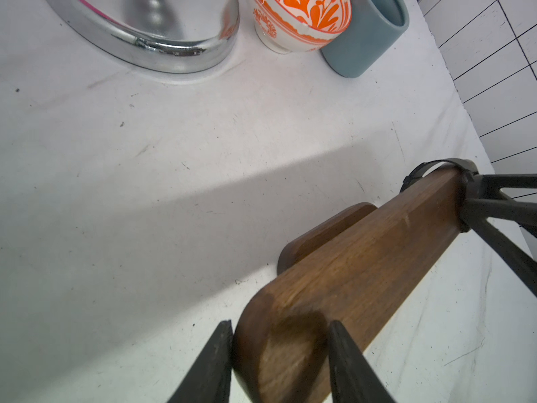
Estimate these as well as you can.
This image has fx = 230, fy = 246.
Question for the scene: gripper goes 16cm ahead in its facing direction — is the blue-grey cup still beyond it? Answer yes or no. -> Yes
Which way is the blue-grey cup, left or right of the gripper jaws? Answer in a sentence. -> I'd say right.
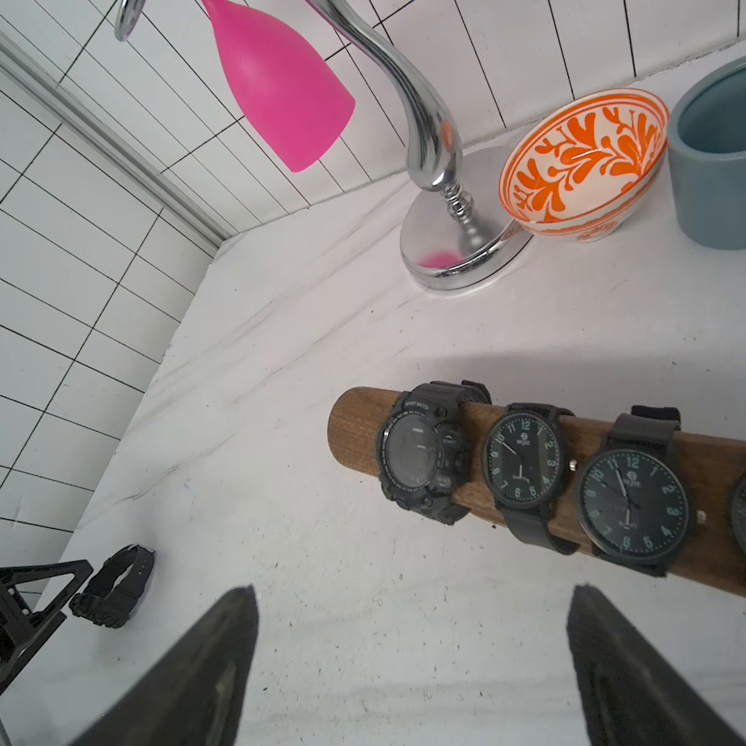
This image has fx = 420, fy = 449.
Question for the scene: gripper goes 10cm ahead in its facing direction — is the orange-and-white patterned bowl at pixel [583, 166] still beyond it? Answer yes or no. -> Yes
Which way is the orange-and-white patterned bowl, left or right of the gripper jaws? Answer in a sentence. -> I'd say right.
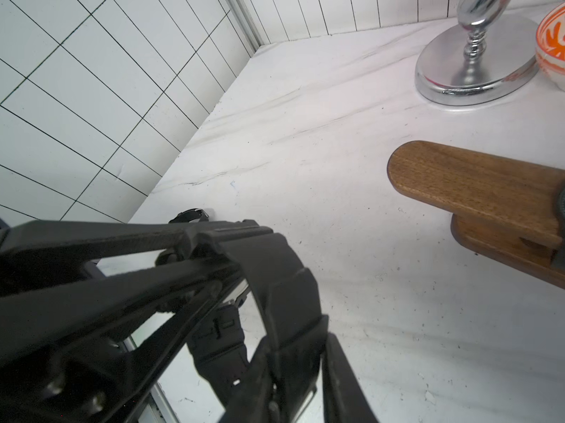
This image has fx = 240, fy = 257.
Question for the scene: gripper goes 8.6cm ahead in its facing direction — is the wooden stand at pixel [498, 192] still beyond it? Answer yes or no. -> Yes
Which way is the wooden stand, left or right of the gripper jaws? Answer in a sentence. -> I'd say right.
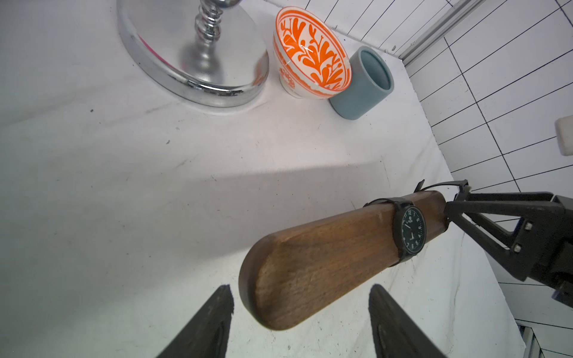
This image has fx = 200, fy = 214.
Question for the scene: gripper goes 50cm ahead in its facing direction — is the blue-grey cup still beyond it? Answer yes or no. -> No
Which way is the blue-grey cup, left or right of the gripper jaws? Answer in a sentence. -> I'd say right.
